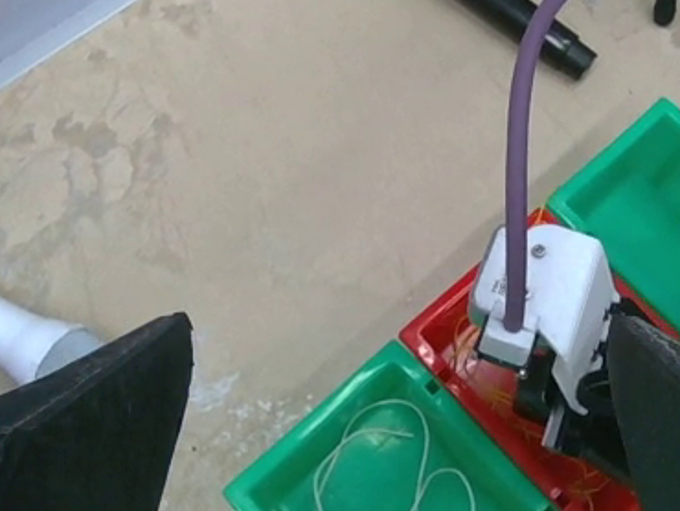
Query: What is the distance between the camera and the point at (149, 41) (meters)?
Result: 0.57 meters
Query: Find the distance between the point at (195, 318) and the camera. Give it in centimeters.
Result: 49 centimeters
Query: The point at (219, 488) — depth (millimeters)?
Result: 454 millimeters
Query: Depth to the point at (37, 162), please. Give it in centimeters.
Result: 54 centimeters
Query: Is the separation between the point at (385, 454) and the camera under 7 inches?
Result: nope
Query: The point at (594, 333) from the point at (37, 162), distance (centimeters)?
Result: 41 centimeters
